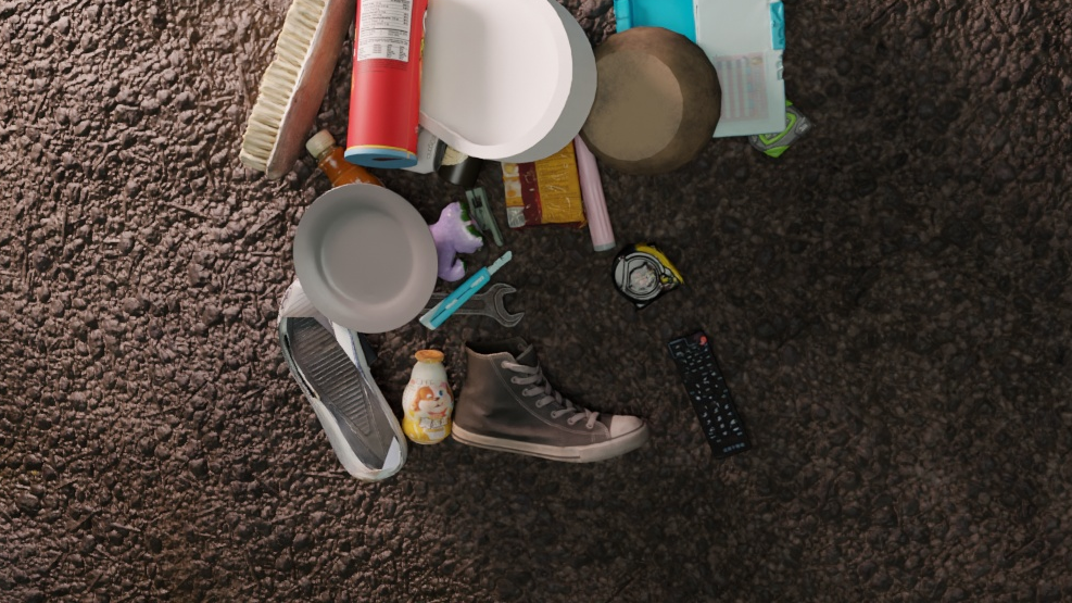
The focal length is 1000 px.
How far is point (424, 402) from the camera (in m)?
1.178
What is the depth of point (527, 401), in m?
1.120
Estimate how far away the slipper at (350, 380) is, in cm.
122.5
